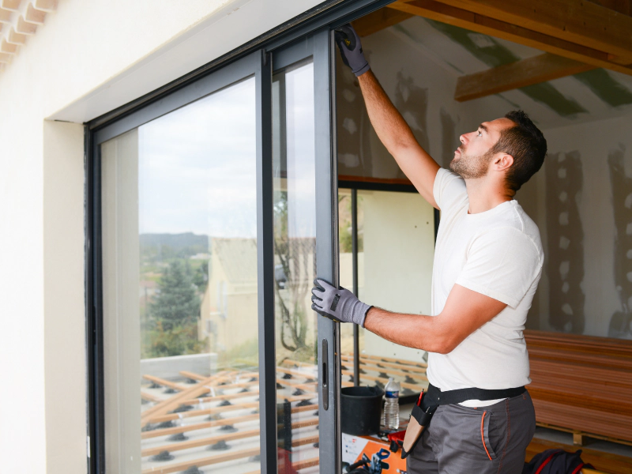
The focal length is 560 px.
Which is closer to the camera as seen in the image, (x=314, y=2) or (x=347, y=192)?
(x=314, y=2)

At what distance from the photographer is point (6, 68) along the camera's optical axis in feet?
11.6

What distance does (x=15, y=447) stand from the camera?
3.38m

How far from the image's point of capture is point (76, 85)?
100 inches

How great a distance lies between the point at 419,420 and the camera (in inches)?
73.9

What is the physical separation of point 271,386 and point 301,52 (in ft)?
3.60

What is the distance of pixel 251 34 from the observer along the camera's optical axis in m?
1.81

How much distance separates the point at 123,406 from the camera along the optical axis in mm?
2947

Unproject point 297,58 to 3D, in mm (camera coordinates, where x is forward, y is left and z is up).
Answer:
(1791, 59, 570)

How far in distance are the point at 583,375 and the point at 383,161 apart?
2491 mm

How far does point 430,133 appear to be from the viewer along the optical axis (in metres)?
5.60

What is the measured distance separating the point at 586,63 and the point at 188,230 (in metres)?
3.72

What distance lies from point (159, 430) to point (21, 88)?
6.91 ft

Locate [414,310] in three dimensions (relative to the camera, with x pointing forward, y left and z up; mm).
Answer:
(5674, -999, -750)

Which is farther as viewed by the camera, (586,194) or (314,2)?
(586,194)

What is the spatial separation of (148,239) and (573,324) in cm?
468

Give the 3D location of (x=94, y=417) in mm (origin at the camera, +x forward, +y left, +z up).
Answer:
(3028, 1197, -975)

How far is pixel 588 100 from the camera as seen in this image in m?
5.54

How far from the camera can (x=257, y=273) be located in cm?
191

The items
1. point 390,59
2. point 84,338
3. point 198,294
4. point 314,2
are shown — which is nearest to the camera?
point 314,2

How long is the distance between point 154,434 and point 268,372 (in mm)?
1442

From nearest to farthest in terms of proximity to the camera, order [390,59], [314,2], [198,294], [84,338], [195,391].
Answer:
[314,2] < [84,338] < [195,391] < [198,294] < [390,59]

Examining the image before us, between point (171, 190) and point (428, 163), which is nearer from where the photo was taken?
point (428, 163)
